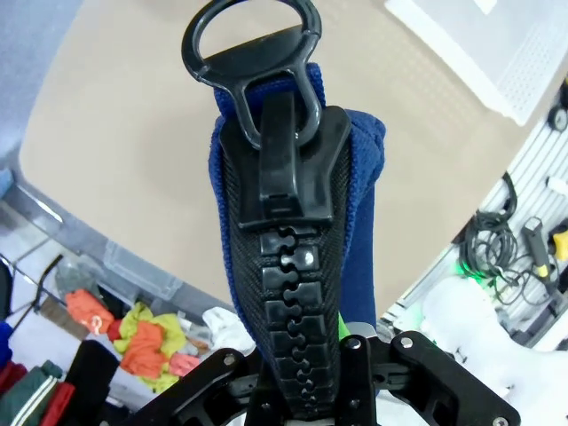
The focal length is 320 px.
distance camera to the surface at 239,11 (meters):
0.298
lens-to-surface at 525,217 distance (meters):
0.586
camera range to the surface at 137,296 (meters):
1.458
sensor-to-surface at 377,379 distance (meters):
0.102
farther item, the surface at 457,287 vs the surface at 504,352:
surface at 457,287
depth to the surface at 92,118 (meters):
0.331
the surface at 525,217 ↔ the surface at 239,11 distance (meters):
0.698
